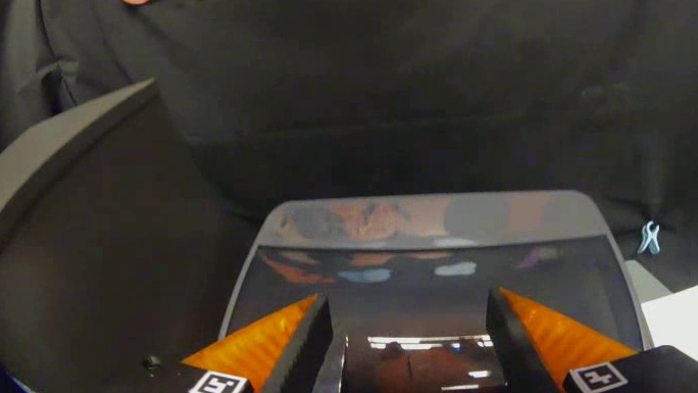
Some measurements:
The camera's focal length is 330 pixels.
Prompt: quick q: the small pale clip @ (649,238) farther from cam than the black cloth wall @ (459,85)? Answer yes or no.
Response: Yes.

